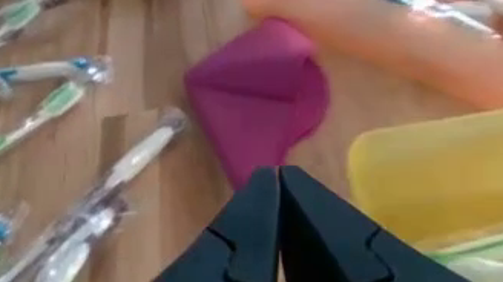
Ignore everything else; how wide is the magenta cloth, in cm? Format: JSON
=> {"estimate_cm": 9.4}
